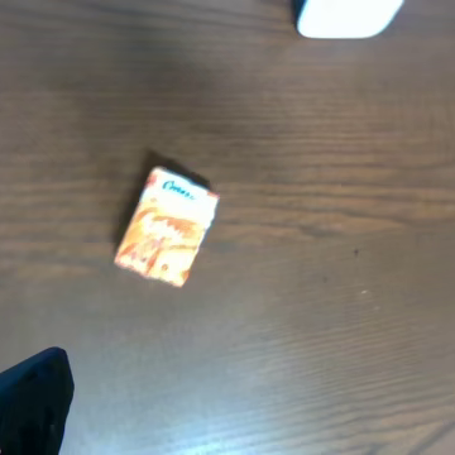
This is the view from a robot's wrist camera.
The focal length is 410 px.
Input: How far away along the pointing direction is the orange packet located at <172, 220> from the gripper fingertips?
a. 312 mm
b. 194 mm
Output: b
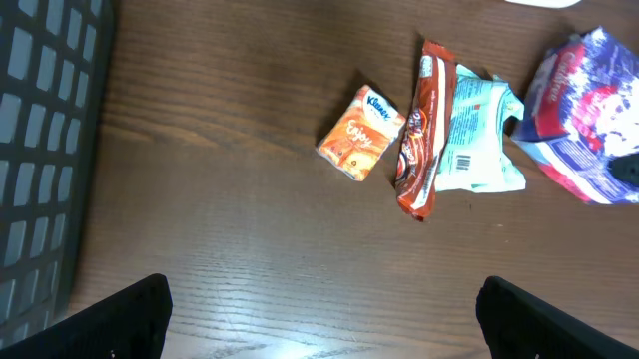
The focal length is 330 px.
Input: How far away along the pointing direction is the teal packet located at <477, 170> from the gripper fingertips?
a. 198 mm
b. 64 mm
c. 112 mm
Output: a
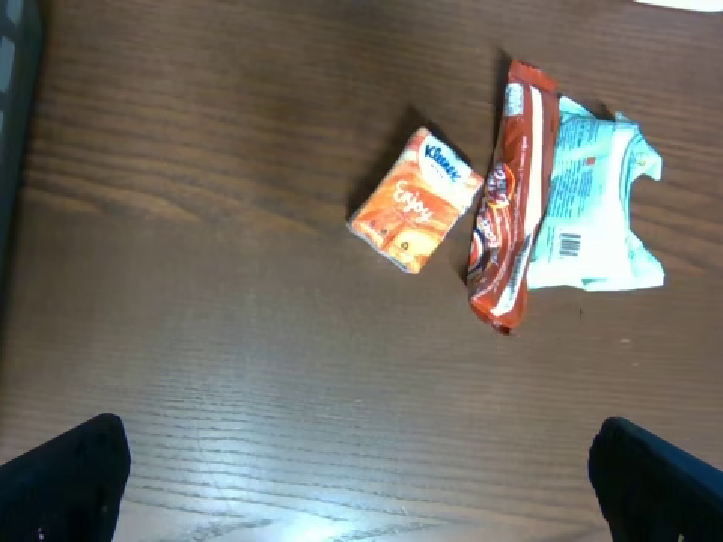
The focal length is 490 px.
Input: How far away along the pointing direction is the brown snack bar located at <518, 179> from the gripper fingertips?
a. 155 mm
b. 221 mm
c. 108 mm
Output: b
